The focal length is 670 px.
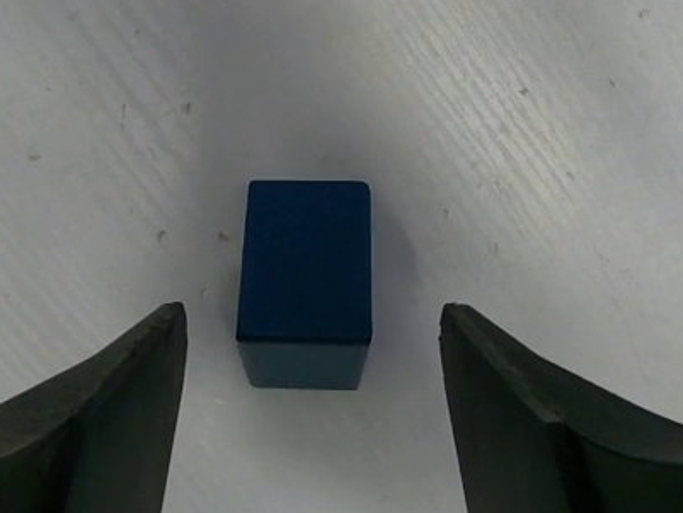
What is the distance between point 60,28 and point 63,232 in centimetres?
4.7

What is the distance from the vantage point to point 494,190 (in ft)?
0.504

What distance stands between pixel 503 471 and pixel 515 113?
79 millimetres

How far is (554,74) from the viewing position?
0.143 metres

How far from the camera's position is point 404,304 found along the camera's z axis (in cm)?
16.8

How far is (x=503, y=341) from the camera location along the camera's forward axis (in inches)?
4.57

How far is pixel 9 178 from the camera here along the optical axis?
15.1 centimetres

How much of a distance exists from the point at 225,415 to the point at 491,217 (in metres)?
0.087

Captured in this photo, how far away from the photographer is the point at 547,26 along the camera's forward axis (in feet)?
0.455

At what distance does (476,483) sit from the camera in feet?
0.388

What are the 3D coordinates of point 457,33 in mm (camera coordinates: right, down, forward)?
(24, -47, 139)

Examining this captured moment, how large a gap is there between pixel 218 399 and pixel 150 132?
74 mm

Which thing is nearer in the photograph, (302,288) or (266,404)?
(302,288)

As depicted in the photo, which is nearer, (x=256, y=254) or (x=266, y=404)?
(x=256, y=254)

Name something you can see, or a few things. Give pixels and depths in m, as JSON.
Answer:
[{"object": "tabletop", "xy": [617, 60], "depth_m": 0.142}, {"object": "dark blue block", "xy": [307, 259], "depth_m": 0.144}]

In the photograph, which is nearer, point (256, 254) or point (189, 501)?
point (256, 254)

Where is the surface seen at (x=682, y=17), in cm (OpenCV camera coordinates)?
(7.2, -5.0, 13.9)

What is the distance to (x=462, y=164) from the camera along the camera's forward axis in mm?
150
